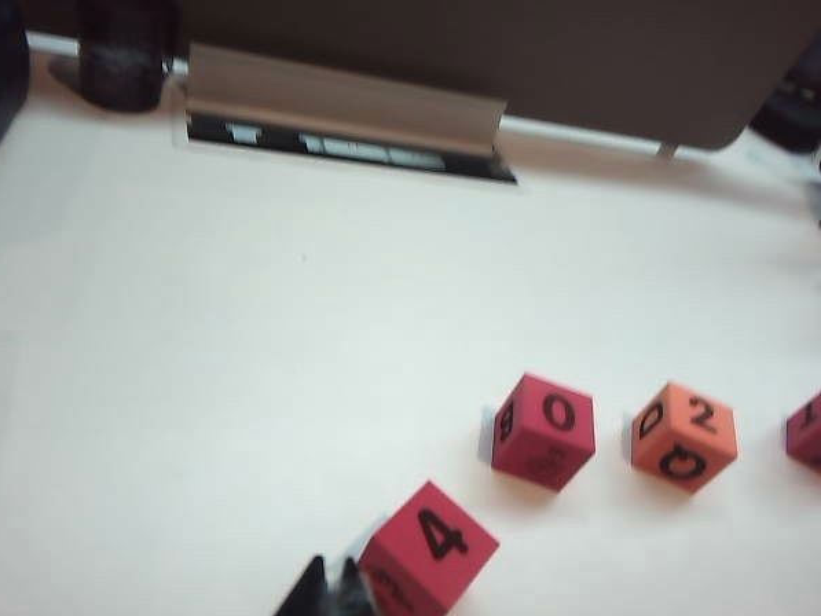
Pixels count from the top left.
Query: Would it be false to say the orange block near <685, 432> is to the right of the red block near <422, 560> from the camera's view? Return JSON.
Result: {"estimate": "no"}
Query: Does the red block near <422, 560> sit sideways between the orange block near <685, 432> and the image's right edge? Return JSON.
Result: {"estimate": "no"}
